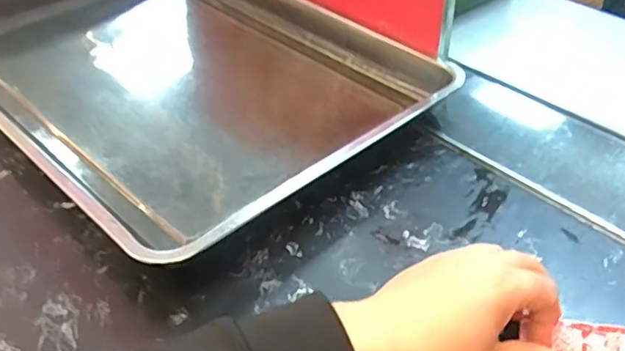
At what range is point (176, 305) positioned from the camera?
45.3 cm

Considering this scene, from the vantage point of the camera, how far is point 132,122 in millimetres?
628

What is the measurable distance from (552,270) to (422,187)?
14.2 centimetres

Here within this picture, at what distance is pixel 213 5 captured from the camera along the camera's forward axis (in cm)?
80.9

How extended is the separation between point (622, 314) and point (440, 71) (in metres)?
0.295

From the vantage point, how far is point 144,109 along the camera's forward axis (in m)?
0.642

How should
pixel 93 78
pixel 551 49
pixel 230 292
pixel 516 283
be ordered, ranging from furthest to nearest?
pixel 551 49 > pixel 93 78 > pixel 230 292 > pixel 516 283

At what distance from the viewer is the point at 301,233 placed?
0.503 metres

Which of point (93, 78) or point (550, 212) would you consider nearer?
point (550, 212)

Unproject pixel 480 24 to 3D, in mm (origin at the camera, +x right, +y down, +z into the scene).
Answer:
(252, -226, 858)

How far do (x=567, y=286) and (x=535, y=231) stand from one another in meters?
0.062

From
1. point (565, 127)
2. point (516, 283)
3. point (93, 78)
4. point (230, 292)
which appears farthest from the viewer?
point (93, 78)

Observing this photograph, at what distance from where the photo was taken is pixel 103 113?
64.3 cm

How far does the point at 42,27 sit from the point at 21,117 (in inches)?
8.01

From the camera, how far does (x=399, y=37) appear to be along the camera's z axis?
0.665 m

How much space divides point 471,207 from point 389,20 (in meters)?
0.258

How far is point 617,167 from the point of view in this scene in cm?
54.4

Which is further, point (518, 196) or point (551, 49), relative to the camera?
point (551, 49)

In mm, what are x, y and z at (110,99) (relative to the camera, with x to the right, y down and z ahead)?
(-218, -83, 662)

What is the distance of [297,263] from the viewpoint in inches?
18.97

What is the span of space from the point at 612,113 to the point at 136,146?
2.205 feet

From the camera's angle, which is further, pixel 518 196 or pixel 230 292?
pixel 518 196

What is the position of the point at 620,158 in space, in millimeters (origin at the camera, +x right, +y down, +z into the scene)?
(308, -17, 557)
